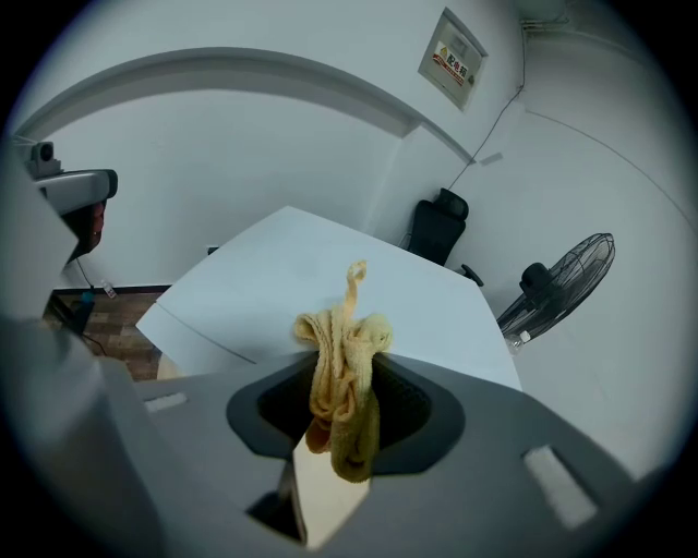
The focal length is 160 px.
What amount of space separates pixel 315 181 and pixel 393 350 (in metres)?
0.995

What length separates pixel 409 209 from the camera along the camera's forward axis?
115.7 cm

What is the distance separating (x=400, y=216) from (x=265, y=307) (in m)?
1.223

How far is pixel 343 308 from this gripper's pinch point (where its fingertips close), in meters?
0.028

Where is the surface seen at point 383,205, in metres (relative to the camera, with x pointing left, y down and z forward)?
(-0.222, -0.462, 1.082)

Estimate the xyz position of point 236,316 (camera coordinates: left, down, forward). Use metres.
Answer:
(0.094, 0.037, 0.116)

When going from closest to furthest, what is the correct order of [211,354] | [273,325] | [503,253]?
1. [211,354]
2. [273,325]
3. [503,253]

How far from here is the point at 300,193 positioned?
2.963ft

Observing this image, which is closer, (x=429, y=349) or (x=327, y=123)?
(x=429, y=349)

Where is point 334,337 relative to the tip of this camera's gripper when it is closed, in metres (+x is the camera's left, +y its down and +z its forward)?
(0.004, -0.012, -0.008)

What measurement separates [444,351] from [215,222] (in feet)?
3.871

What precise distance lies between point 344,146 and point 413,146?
1.389 feet

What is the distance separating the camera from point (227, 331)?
0.343 feet

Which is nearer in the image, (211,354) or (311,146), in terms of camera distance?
(211,354)

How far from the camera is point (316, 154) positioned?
0.778 metres

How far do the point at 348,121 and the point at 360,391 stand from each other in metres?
1.079

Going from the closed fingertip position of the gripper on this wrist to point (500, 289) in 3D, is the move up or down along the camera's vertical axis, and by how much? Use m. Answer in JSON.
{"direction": "down", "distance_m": 0.077}

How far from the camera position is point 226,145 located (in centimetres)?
56.1

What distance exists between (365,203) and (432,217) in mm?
511

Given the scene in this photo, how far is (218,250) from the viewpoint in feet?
0.530

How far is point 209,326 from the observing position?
0.101 m

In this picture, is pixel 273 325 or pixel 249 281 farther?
pixel 249 281

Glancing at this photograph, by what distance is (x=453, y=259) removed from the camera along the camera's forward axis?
1315 millimetres

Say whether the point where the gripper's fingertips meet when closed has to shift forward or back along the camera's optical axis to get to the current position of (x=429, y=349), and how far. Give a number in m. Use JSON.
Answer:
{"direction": "forward", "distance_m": 0.048}

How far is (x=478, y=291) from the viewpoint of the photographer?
296 millimetres

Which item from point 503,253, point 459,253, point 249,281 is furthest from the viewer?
point 459,253

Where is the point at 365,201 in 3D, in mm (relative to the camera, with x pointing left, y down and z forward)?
(-104, -504, 1109)
